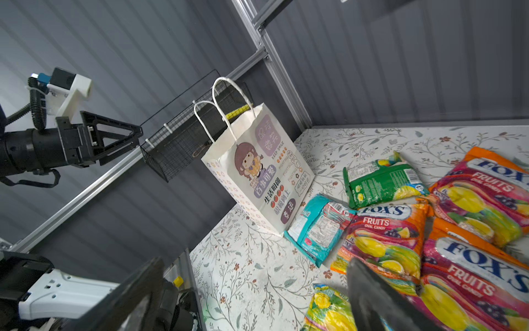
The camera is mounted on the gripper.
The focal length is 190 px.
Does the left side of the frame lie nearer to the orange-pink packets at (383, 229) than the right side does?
no

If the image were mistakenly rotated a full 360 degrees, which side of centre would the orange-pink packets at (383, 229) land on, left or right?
right

